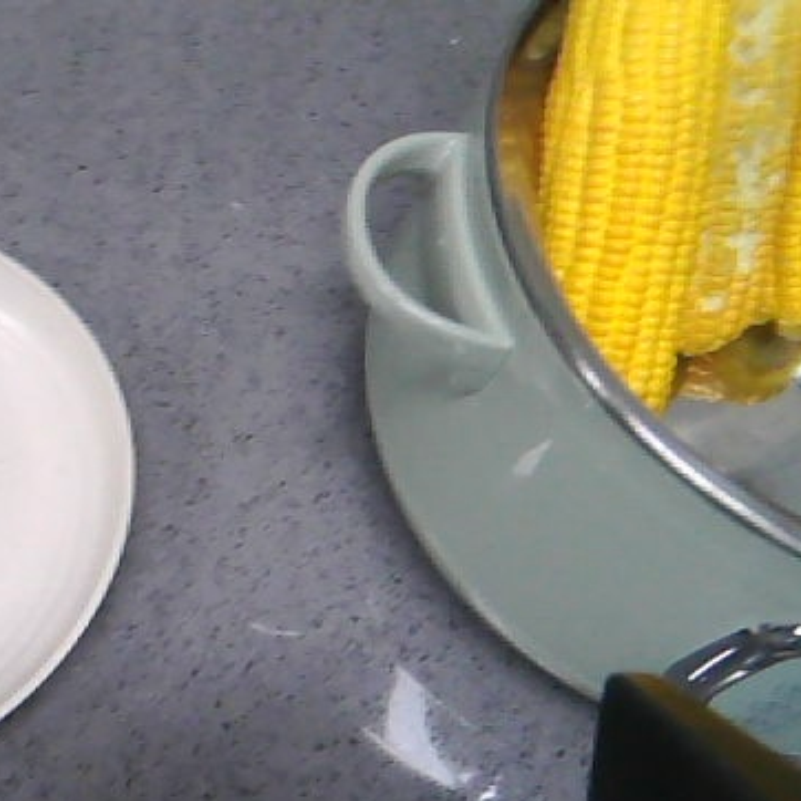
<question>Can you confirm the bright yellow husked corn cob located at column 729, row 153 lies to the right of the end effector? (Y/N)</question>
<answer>Y</answer>
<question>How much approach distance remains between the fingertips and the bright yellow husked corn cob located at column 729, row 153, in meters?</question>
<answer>Approximately 0.238m</answer>
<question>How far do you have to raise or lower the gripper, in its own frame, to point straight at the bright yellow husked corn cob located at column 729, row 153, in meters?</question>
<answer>Up 0.043m</answer>
